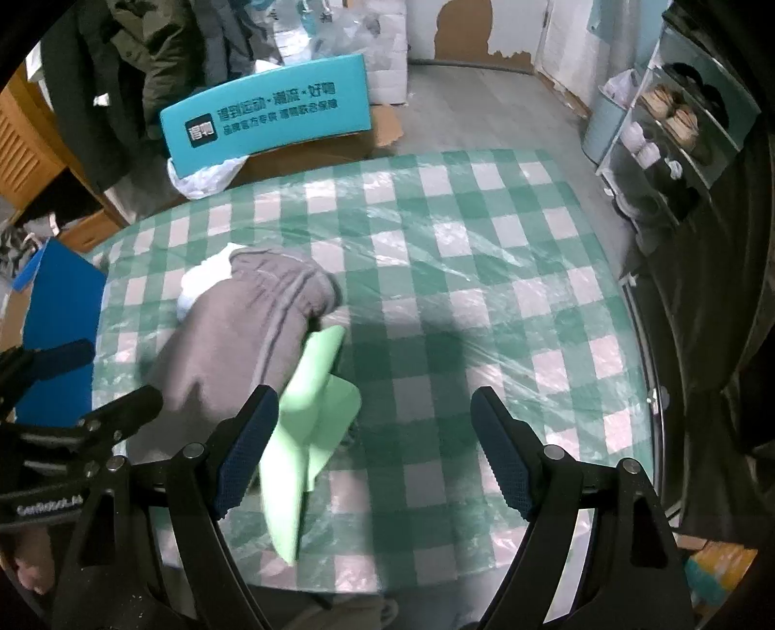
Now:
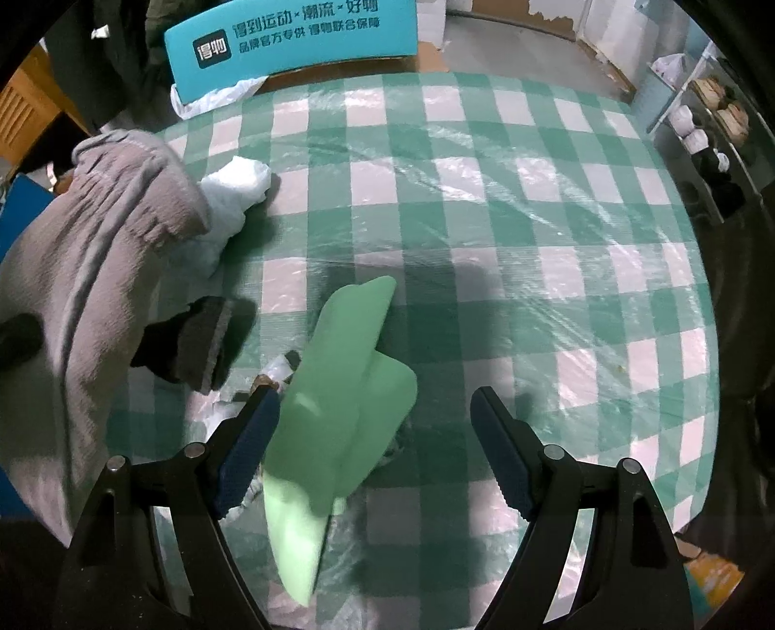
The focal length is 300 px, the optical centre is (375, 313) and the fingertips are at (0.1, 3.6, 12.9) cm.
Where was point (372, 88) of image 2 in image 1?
[326, 180]
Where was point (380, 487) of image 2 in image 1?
[341, 469]
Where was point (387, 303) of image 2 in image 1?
[338, 343]
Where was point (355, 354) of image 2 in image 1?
[315, 375]
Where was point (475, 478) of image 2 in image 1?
[408, 462]
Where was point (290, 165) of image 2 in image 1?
[269, 245]
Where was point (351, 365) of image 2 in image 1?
[312, 382]
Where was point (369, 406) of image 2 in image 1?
[325, 411]
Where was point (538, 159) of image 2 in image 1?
[452, 223]
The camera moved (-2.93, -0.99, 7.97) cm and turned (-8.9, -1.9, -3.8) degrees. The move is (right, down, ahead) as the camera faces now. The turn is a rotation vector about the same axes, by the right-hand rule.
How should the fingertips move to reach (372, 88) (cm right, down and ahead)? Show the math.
Match in image 1: (326, 180)
Lens distortion: too large to triangulate
Depth ≈ 18.5 cm
Right of the camera ≈ -0.2 cm
Down from the camera ≈ -17.5 cm
From the fingertips = (right, down, depth) − fingertips = (-0.2, -17.5, 18.5) − (0.1, 3.6, 12.9) = (-0.3, -21.1, 5.6) cm
Between the fingers? no
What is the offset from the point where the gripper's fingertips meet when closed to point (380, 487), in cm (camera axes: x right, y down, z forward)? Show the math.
Match in image 1: (341, 469)
Lens distortion: significant, but it mostly cancels in the depth
With the camera's turn undone = (341, 469) rotated by (8.9, 1.9, 3.8) degrees = (345, 411)
Shift in y = 411 − 487 = -76 px
Pixels from centre = 411 − 313 = 98 px
Depth = (focal length × move down − pixels from centre × move ahead) / shift = (300 × (-0.99) − 98 × 7.97) / (-76) = (-297 − 781.06) / (-76) = -1078.06 / (-76) = 14.2 cm
Right of the camera ≈ 0.3 cm
Down from the camera ≈ 9.4 cm
From the fingertips = (right, down, depth) − fingertips = (0.3, 9.4, 14.2) − (0.1, 3.6, 12.9) = (0.2, 5.8, 1.3) cm
Between the fingers? no
